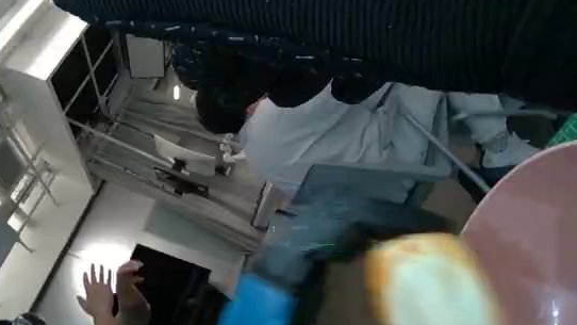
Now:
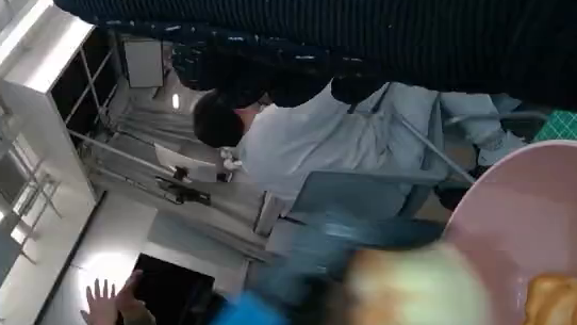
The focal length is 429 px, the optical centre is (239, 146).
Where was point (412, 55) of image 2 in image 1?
on the gripper
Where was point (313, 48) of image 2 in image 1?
on the gripper
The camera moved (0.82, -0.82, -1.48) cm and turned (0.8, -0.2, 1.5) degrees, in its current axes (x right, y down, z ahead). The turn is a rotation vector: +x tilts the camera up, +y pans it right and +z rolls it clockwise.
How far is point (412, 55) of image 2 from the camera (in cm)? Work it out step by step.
In image 1: it moves with the camera, so can't triangulate
Estimated depth ≈ 7.6 cm
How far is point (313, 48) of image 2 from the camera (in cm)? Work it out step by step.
In image 1: it moves with the camera, so can't triangulate
Estimated depth ≈ 8.2 cm
